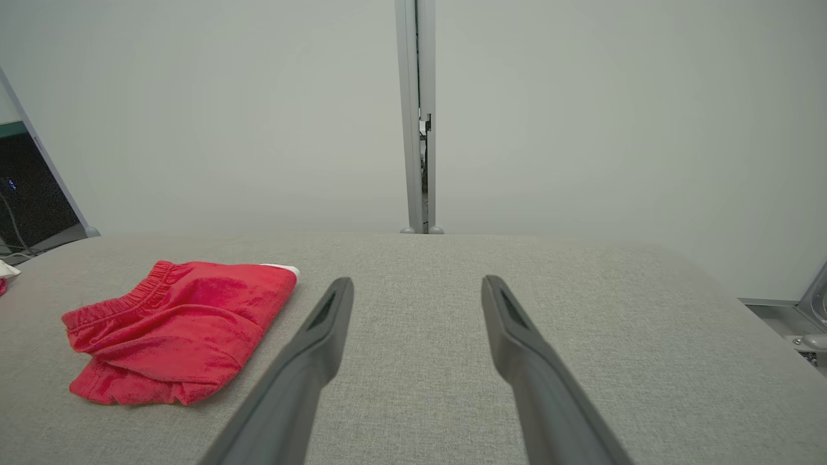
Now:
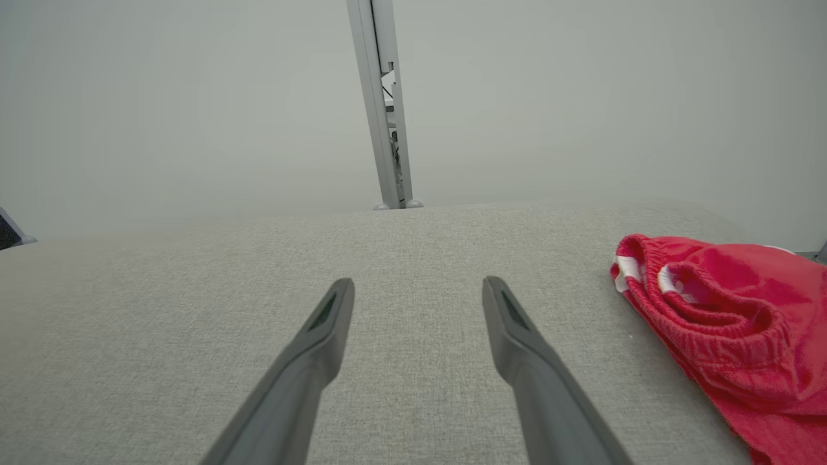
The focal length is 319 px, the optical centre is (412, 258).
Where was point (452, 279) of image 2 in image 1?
[472, 290]
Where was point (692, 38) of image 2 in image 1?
[682, 112]
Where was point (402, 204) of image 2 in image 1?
[425, 228]
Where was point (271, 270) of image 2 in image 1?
[336, 272]
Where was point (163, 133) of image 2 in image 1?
[231, 153]
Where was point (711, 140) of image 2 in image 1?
[698, 196]
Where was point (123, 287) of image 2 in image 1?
hidden
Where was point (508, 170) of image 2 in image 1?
[520, 208]
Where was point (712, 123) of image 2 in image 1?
[699, 182]
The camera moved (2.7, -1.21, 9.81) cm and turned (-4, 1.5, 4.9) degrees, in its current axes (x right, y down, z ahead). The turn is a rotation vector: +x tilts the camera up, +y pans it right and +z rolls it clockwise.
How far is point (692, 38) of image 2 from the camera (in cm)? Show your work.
Match in image 1: (682, 112)
Lens distortion: too large to triangulate
Depth ≈ 49.1 cm
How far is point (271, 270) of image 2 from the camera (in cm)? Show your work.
Match in image 1: (336, 272)
Lens distortion: small
Corrected for the turn = (336, 272) rotated by (4, -1.5, -4.9) degrees = (328, 257)
Parallax in x = 328 - 271 = 57 px
Pixels from centre = 328 - 412 = -84 px
Depth = (focal length · move right - pixels from centre · move ahead) / parallax = (319 · 2.7 - (-84) · 9.81) / 57 = (861.3 - (-824.04)) / 57 = 1685.34 / 57 = 29.6 cm
